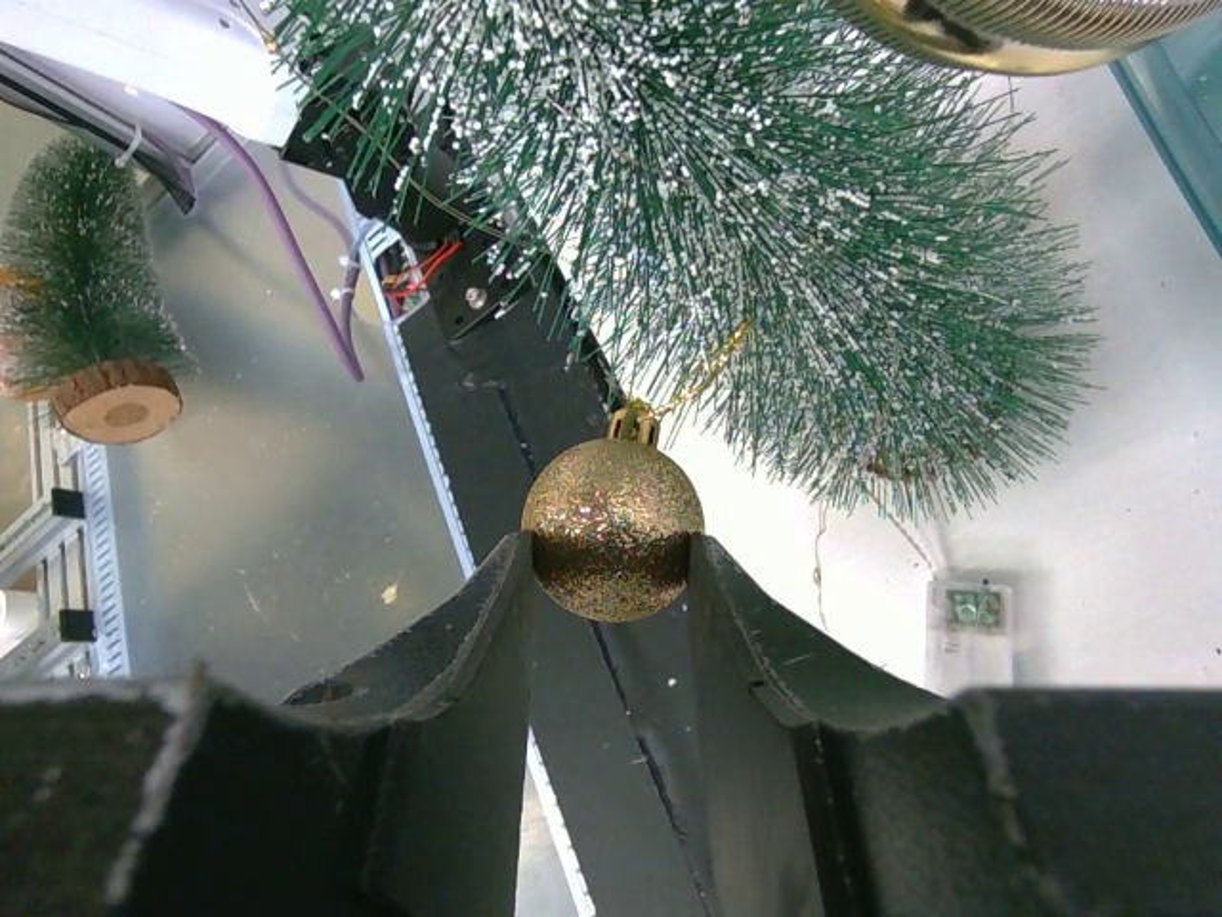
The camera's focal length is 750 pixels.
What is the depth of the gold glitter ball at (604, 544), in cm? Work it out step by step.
Real span ~ 3.8 cm
Opposite edges: (582, 616), (637, 441)
Span in the image = sqrt((637 - 582)**2 + (616 - 441)**2) = 183 px
Depth = focal length * real span / span in the image = 750 * 3.8 / 183 = 15.6 cm
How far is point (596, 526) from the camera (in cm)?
14.4
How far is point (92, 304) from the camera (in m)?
0.604
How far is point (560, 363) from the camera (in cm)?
45.8
